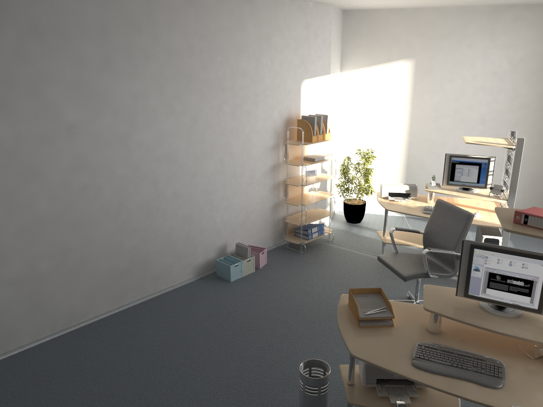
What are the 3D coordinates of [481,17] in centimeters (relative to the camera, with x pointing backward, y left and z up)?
(-620, -277, 246)

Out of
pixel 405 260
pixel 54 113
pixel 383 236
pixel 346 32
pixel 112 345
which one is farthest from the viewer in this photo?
pixel 346 32

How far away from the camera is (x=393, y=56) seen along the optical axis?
6668mm

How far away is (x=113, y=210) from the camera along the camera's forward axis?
435 cm

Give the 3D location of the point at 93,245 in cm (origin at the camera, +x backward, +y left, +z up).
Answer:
(-428, 162, -38)

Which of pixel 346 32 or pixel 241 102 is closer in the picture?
pixel 241 102

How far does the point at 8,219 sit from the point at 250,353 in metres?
2.22

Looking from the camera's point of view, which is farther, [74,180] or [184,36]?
[184,36]

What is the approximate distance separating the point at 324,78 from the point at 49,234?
387cm

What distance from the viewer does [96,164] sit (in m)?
4.14

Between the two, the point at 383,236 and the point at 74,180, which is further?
the point at 383,236

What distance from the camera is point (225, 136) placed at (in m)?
5.13

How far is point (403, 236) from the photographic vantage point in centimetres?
569

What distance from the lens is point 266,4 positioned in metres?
5.17

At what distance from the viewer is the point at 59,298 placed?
4154 mm

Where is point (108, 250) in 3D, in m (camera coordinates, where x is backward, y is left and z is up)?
(-4.40, 1.52, -0.44)

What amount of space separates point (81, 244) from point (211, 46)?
2314mm

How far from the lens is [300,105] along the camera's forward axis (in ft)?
19.4

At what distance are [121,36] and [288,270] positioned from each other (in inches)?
118

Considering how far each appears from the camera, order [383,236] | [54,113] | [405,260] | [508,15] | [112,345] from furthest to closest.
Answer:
1. [508,15]
2. [383,236]
3. [405,260]
4. [112,345]
5. [54,113]

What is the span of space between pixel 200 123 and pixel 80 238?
1.64m

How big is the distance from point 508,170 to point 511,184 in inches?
13.8

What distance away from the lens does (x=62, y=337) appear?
13.7ft
